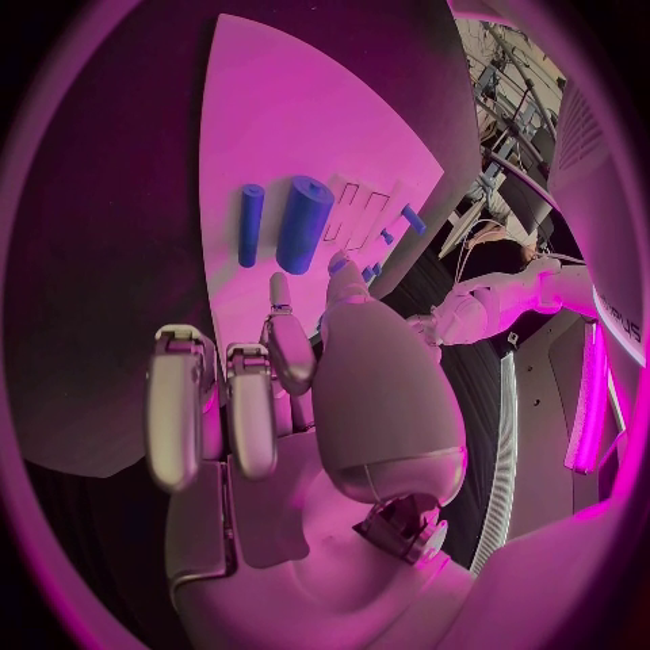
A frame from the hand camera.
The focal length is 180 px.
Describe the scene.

A robot hand with smooth, rounded fingers reaches toward a pale board holding blue cylinders and smaller blue pieces. Everything is tinted by strong pink light and seen through a round, wide-angle view. Cluttered equipment is visible in the background at the upper right.

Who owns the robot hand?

The photo doesn't show who owns the robot hand, so I can't tell.

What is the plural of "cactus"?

Cacti or cactuses

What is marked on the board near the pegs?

Thin dark outlines of narrow rectangular shapes are marked on it.

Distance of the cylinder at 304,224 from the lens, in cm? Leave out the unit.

12.0

